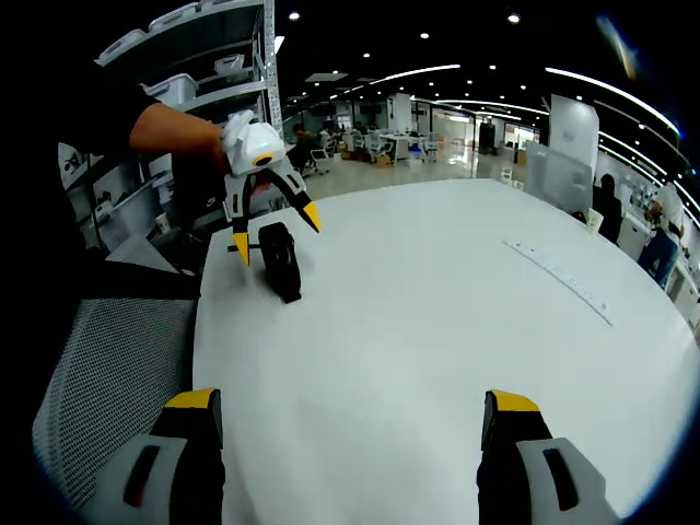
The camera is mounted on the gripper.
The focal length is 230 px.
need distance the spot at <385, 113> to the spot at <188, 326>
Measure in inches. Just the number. 253.5
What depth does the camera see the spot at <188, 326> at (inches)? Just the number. 11.4
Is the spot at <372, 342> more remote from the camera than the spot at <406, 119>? No.
